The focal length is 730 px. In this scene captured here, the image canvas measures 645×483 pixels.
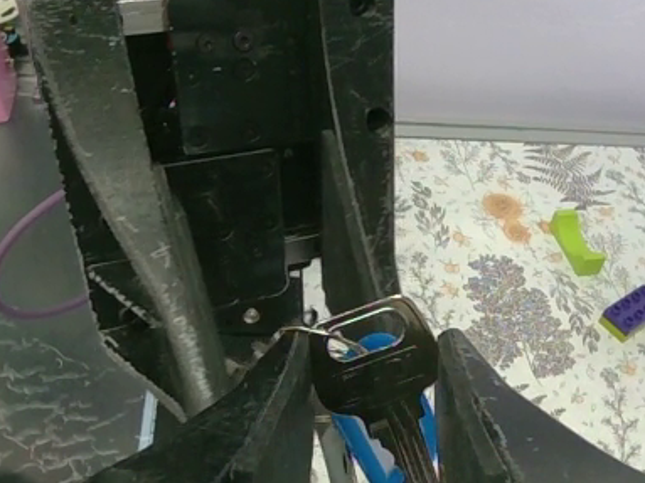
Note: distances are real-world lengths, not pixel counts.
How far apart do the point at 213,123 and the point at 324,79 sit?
0.034m

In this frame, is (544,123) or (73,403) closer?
(73,403)

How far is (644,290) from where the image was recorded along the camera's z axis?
0.705 metres

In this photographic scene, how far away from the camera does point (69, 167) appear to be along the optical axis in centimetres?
18.8

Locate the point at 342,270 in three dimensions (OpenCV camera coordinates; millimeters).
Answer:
(6, 8, 195)

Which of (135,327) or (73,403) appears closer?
(135,327)

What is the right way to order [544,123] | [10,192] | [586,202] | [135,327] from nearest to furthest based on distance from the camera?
[135,327], [10,192], [586,202], [544,123]

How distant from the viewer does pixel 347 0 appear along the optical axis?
193mm

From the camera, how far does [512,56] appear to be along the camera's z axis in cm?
92.9

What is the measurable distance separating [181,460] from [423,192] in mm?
750

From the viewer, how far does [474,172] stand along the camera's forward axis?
84.7cm

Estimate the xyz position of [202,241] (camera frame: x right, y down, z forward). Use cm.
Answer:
(-3.5, 0.0, 22.0)

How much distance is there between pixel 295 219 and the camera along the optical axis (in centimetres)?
22.9

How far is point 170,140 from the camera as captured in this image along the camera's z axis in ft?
0.678

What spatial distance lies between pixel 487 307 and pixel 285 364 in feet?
2.001

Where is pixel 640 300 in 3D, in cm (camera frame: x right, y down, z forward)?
(31.5, 5.8, 69.6)

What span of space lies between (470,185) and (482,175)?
26 mm

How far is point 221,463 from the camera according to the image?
80 millimetres

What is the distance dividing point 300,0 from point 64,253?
57.4cm

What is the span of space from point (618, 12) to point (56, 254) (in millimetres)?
713

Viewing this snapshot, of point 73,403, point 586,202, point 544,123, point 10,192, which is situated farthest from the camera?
point 544,123

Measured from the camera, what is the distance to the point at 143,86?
0.659 feet

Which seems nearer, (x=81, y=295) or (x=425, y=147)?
(x=81, y=295)
